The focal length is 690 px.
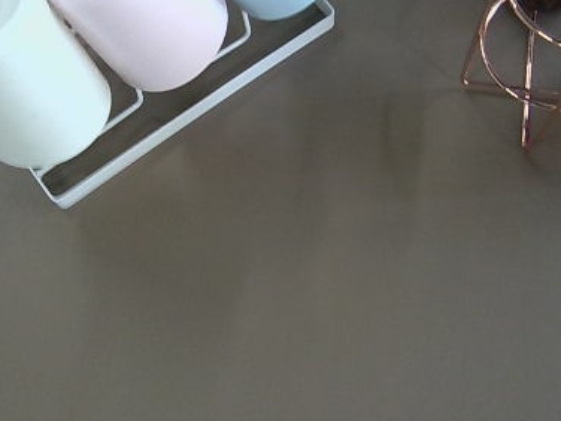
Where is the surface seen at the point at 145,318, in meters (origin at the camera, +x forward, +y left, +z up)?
(0.438, 0.085, -0.068)

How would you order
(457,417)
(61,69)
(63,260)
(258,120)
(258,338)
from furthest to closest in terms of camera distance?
(258,120), (63,260), (258,338), (457,417), (61,69)

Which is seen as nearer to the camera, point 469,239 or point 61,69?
point 61,69

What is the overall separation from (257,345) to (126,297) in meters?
0.091

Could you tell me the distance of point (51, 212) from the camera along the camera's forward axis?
47.3 centimetres

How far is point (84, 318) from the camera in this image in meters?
0.441

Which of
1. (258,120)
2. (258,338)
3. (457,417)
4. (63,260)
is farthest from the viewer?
(258,120)

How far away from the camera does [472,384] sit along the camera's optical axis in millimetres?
408

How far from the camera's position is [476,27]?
49.0 centimetres

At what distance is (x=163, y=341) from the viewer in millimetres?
432

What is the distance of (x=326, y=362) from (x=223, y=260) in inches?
3.62

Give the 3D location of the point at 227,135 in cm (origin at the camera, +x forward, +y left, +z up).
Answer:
(48.7, 3.7, 5.3)

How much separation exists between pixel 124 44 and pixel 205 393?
20.8 cm

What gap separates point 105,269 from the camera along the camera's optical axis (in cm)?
45.4

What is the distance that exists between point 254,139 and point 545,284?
0.688ft

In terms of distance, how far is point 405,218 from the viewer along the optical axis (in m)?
0.452

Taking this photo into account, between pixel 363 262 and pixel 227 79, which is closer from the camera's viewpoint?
pixel 363 262

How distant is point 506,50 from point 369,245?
0.177 m

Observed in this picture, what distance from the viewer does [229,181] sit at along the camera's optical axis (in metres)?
0.472

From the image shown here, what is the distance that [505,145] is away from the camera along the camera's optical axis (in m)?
0.467

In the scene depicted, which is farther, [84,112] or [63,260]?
[63,260]

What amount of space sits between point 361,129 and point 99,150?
185 mm

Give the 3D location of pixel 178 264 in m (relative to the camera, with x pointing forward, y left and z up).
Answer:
(0.451, 0.067, -0.035)
